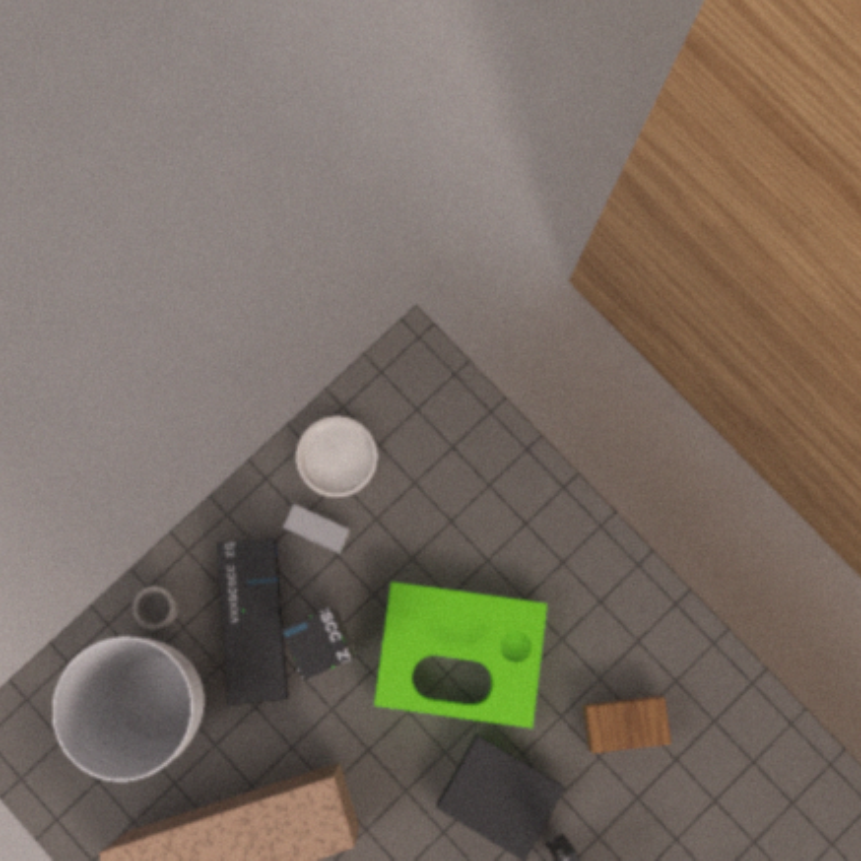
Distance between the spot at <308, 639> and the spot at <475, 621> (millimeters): 161
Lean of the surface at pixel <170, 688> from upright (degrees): 90
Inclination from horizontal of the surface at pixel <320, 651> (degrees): 0
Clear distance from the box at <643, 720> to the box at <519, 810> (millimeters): 34
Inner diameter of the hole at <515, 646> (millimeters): 25
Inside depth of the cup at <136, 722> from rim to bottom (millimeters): 143
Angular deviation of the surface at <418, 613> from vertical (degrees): 89
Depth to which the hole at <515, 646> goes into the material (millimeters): 8
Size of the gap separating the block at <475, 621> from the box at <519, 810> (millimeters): 12
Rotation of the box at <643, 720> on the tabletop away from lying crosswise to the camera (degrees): 7
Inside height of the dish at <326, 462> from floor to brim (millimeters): 10
